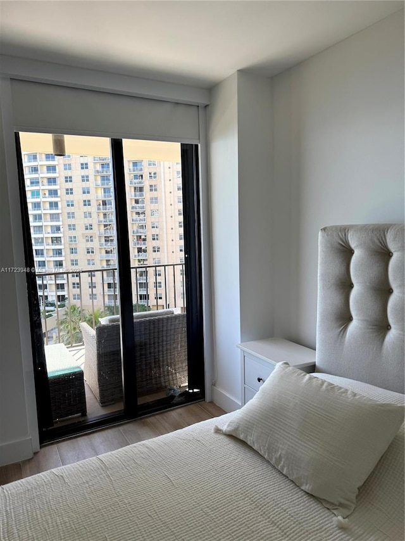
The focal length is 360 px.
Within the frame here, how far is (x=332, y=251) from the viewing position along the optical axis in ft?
6.34

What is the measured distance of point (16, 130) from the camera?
2.24 meters

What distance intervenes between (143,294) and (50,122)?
135cm

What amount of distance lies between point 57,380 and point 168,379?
2.87 ft

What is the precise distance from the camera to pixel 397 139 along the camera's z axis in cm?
183

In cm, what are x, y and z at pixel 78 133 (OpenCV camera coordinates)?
(-82, -90, 240)

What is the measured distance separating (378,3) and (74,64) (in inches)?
66.6

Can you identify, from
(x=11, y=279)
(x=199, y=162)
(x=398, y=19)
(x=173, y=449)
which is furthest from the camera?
(x=199, y=162)

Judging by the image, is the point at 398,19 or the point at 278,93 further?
the point at 278,93

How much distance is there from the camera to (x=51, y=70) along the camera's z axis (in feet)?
7.25

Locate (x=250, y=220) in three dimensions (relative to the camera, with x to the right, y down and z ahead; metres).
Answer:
(0.35, -0.36, 2.60)

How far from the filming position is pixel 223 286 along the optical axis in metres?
2.82

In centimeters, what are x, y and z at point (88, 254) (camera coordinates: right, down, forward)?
(-82, -12, 261)

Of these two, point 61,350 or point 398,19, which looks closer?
point 398,19

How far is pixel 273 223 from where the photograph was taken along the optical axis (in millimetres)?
2674

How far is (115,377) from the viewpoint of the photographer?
2812mm

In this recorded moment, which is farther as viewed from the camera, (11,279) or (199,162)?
(199,162)

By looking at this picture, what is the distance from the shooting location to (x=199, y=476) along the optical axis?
1318 mm

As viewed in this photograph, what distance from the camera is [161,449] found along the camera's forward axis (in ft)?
4.91

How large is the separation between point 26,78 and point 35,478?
7.00 ft

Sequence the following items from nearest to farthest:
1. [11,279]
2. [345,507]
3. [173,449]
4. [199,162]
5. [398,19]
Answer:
[345,507]
[173,449]
[398,19]
[11,279]
[199,162]

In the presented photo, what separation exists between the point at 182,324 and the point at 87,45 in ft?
6.69

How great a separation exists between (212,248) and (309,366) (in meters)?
1.22
